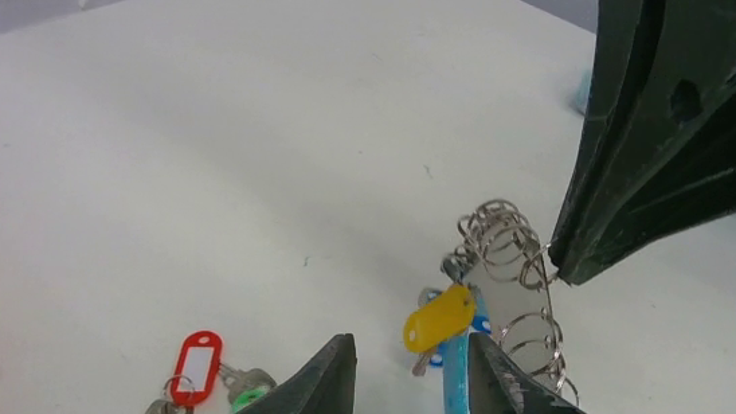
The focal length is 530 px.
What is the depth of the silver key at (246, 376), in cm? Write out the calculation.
Physical size ≈ 2.1 cm
Opposite edges: (225, 384), (263, 371)
Size in the image = √((263 − 225)² + (384 − 371)²) = 40 px
Depth = focal length × physical size / size in the image = 530 × 2.1 / 40 = 27.8 cm
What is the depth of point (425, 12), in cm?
61.4
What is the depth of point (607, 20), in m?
0.12
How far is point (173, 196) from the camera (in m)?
0.38
